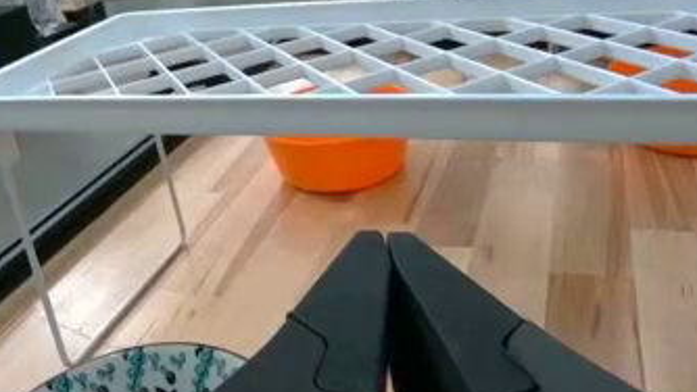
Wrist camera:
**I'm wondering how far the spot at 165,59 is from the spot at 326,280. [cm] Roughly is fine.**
About 22 centimetres apart.

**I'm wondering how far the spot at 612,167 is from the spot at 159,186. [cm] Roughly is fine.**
About 32 centimetres apart.

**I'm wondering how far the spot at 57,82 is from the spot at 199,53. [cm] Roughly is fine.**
About 6 centimetres apart.

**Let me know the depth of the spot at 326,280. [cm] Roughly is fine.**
Somewhere near 9 centimetres.

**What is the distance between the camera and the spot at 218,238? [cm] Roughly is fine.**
43 centimetres, roughly.

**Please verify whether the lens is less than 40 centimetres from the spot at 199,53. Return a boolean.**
True

